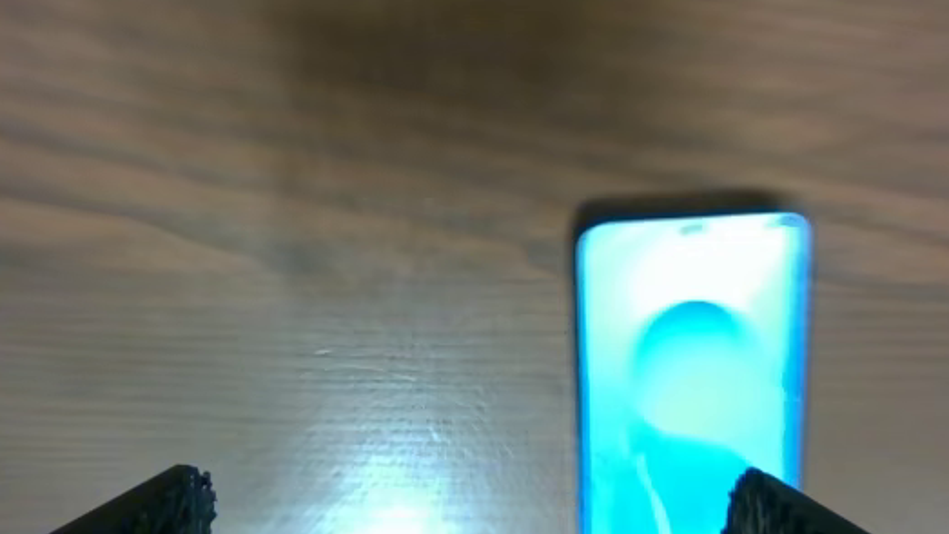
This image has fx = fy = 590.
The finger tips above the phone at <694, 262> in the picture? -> no
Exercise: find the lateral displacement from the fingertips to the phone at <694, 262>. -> 6.9 centimetres to the right
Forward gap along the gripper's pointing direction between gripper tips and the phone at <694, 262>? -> 9.9 centimetres
